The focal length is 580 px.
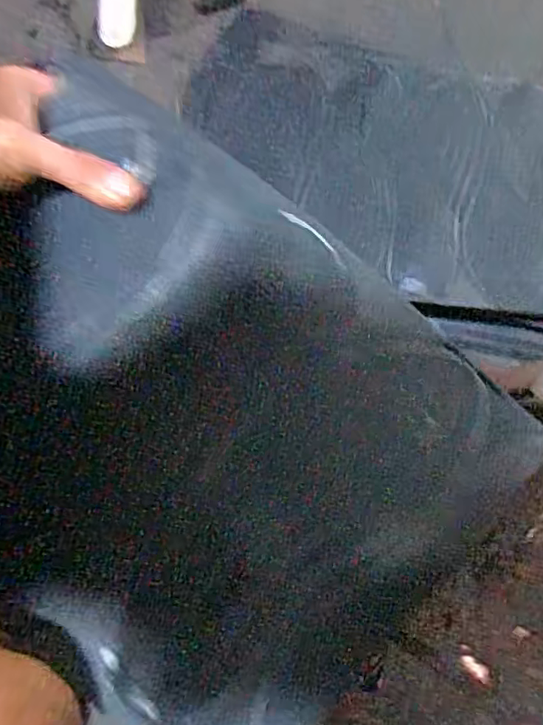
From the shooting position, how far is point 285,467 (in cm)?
34.3

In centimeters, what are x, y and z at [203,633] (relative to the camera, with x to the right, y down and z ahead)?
(-3.4, 15.4, 30.7)

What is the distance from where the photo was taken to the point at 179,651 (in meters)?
0.300

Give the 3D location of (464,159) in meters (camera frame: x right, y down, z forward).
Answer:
(0.249, -0.234, 0.731)

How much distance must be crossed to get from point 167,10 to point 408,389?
783 millimetres

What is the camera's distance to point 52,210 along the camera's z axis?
0.341 m

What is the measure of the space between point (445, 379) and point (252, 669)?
18.8 centimetres

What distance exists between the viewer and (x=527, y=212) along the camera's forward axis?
0.705m

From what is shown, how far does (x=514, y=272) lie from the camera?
0.725m

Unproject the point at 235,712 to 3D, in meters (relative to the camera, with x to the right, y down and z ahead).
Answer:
(-0.016, 0.180, 0.271)

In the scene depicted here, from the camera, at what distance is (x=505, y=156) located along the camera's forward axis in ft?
2.313

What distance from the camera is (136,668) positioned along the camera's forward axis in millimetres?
292

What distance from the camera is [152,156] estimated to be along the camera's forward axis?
0.343 meters

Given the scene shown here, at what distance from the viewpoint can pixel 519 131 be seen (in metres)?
0.689
